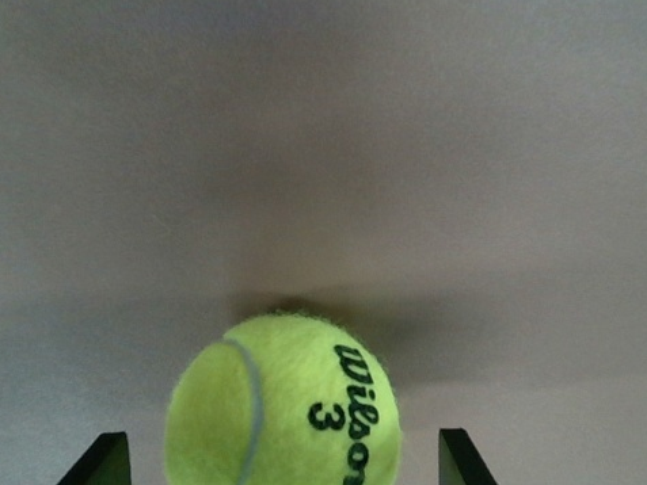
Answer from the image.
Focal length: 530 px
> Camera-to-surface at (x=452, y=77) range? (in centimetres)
13 centimetres
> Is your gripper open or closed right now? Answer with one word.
Open
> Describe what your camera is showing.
A bright yellow-green Wilson ball with a 3 printed on it sits between two dark gripper fingertips against a plain grey surface.
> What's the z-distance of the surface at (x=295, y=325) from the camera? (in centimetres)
15 centimetres
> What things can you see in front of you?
I can see a yellow-green tennis ball on a plain greyish surface, with the tips of my two dark gripper fingers at the bottom edge.
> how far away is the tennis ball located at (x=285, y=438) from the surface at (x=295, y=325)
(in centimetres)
3 centimetres
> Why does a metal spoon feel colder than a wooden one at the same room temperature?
Metal conducts heat away from your hand faster than wood does, so it feels colder.
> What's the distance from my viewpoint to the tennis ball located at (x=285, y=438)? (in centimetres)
12 centimetres
